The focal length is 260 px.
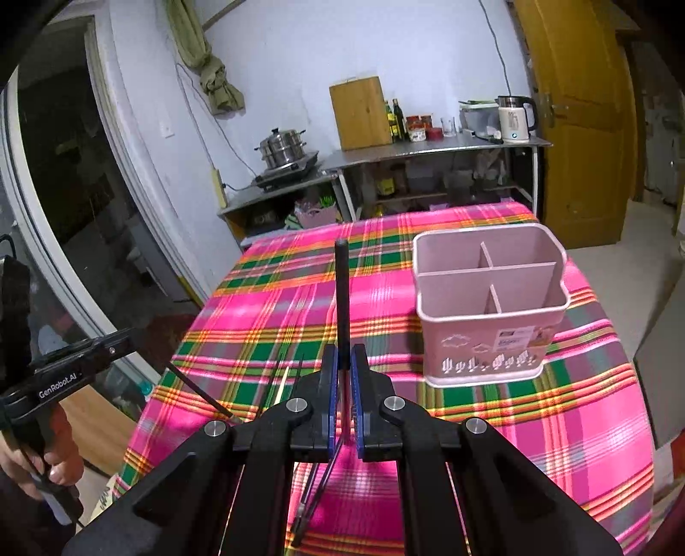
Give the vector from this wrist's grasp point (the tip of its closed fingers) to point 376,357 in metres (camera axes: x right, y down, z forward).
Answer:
(0.043, 0.053, 0.198)

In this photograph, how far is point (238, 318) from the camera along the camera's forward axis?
1.571 ft

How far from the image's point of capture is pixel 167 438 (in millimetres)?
296

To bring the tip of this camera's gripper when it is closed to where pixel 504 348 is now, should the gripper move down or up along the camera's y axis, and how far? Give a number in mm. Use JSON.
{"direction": "down", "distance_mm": 22}

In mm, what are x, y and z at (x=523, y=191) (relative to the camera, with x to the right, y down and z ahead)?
(1051, -554, 1182)

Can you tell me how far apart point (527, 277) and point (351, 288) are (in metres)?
0.291

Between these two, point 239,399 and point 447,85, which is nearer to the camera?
point 239,399

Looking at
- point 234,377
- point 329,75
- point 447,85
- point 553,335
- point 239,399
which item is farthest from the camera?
point 329,75

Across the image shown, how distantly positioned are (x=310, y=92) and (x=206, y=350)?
1594 millimetres

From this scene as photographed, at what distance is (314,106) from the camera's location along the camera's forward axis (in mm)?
1363

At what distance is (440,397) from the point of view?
10.16 inches

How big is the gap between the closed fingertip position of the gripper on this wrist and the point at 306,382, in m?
0.039

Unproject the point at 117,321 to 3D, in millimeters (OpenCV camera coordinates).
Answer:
(-2621, 401, 2227)

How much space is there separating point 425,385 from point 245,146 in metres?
1.876

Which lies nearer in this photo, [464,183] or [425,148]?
[425,148]

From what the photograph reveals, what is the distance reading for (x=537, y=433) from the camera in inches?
7.13

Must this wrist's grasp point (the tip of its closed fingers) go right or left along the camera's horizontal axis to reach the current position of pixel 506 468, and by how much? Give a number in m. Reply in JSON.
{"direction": "right", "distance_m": 0.043}

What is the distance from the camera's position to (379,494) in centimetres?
19.5

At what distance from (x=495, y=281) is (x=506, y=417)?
14.4cm

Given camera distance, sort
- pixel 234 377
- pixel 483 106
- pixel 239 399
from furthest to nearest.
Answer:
1. pixel 483 106
2. pixel 234 377
3. pixel 239 399

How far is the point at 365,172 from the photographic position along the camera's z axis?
4.760 ft

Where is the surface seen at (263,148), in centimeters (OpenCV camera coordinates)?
(-43.4, -77.8, 128.5)

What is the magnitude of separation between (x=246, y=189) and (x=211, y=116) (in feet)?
1.877

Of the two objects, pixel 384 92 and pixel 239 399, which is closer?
pixel 239 399

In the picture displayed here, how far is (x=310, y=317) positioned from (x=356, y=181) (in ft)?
4.106

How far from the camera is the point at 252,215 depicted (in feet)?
5.103

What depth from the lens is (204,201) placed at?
128.2 centimetres
